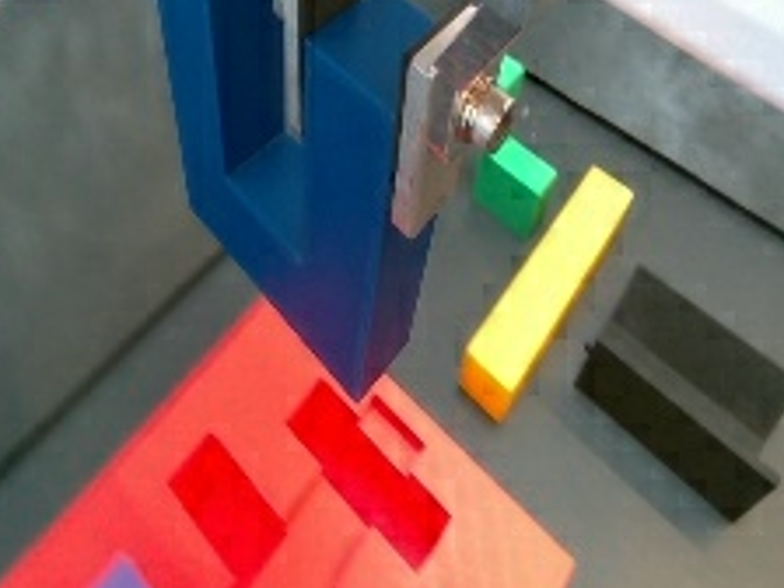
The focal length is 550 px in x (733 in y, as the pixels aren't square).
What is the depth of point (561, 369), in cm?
42.7
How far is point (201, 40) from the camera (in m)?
0.18
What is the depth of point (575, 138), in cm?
56.2
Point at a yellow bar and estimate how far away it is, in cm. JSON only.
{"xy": [498, 358], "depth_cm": 38.8}
